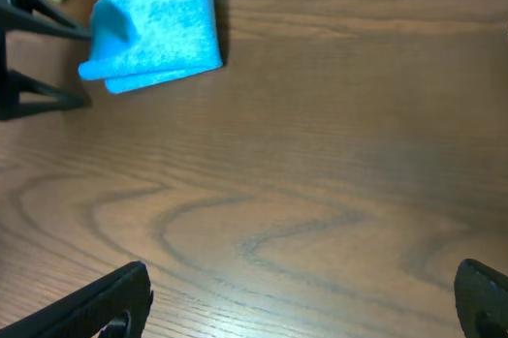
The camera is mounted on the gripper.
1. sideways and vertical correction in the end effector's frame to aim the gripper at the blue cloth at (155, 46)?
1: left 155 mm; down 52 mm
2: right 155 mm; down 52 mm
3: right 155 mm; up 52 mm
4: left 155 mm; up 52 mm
4
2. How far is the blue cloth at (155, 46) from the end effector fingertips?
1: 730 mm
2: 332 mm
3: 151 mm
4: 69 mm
2
